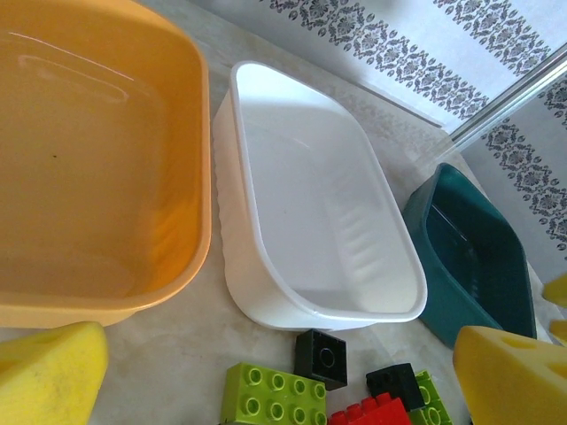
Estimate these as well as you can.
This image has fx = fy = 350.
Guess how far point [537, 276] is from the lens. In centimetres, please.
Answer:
63.3 centimetres
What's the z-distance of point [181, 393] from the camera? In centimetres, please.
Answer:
19.6 centimetres
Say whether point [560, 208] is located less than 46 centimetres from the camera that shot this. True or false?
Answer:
false
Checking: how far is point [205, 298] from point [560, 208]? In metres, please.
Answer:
0.754 metres
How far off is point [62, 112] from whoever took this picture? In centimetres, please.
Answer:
24.7 centimetres
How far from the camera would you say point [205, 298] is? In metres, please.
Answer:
0.237 metres
